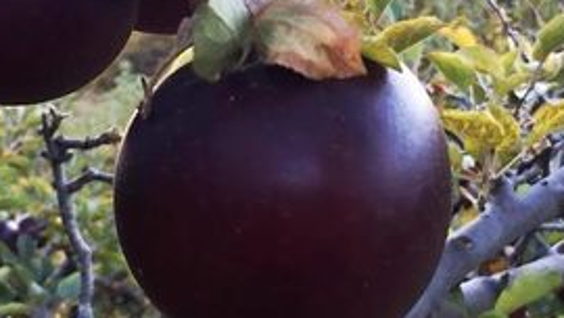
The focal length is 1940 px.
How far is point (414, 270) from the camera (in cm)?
55.1
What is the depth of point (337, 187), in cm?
53.3
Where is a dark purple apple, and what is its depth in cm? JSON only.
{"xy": [285, 208], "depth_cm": 53.2}
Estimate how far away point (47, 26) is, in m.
0.563
